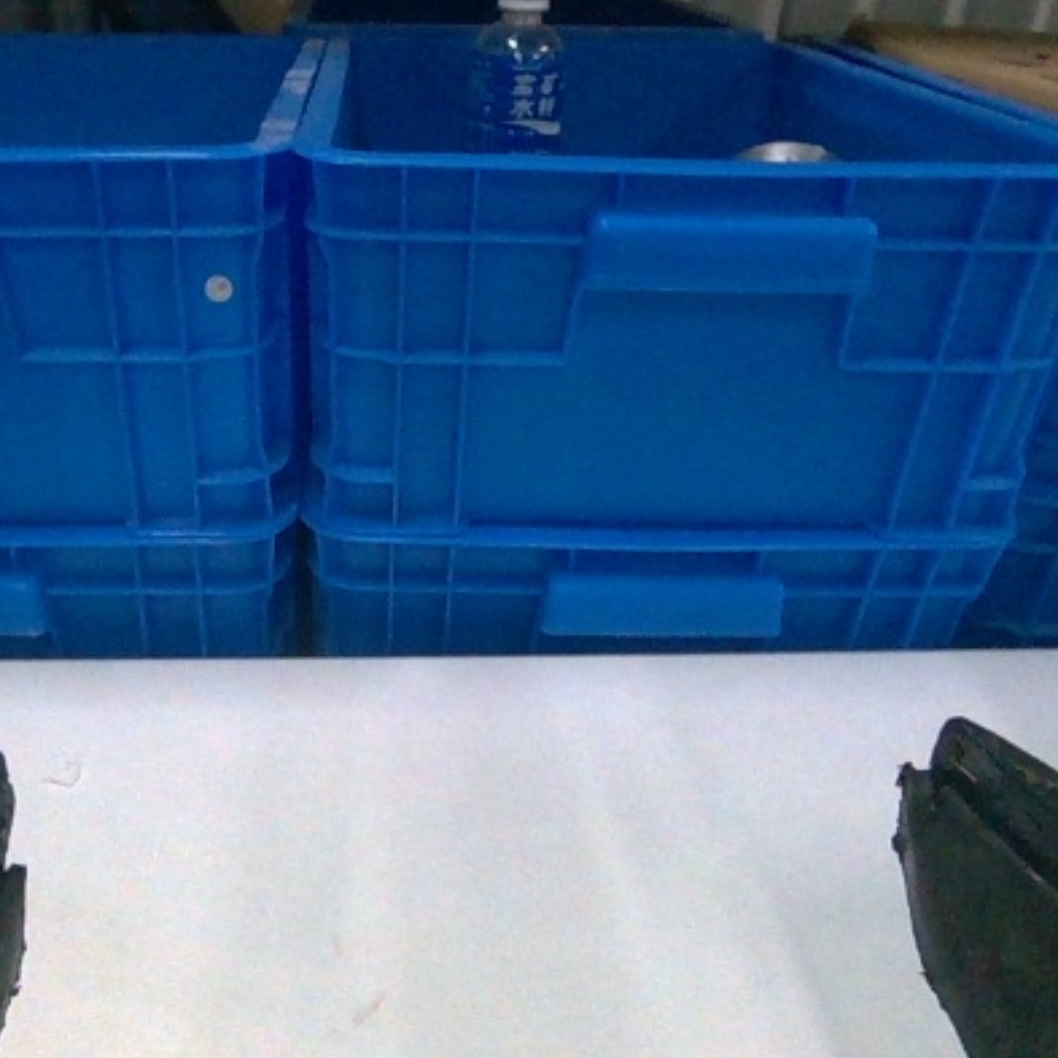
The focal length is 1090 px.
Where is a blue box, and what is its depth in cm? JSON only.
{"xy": [477, 590], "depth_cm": 48.1}
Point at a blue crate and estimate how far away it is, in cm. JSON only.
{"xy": [639, 327], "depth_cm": 42.0}
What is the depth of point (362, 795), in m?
0.408
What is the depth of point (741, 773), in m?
0.419
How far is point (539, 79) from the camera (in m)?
0.685
